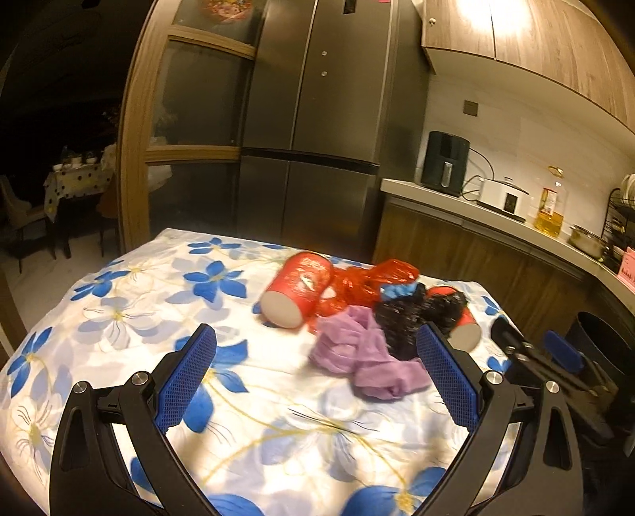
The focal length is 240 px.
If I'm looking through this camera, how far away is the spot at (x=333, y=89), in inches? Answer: Estimated at 29.6 inches.
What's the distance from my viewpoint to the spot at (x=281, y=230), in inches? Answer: Around 42.1 inches.
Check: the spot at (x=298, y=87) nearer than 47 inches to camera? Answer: Yes.
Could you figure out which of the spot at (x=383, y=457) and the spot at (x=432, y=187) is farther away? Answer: Probably the spot at (x=432, y=187).
